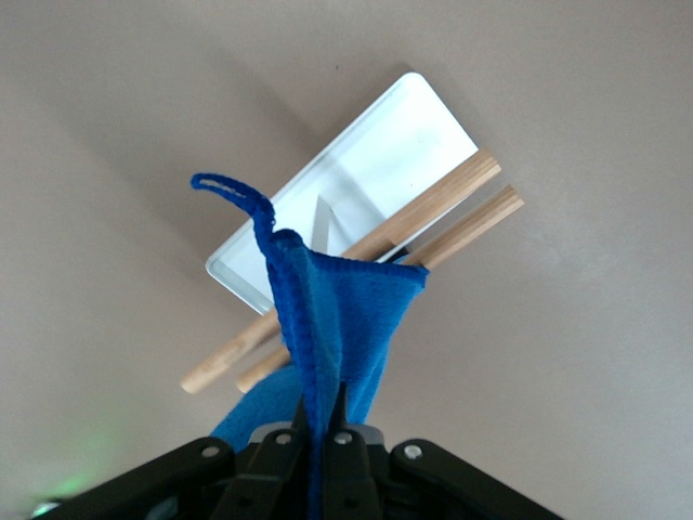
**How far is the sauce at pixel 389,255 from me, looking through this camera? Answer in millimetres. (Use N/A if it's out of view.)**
N/A

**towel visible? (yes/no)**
Yes.

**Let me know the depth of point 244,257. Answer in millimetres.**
374 mm.

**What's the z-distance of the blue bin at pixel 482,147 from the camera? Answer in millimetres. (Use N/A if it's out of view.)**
N/A

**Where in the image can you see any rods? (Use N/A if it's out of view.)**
433,211

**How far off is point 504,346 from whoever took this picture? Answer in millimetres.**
435 mm.

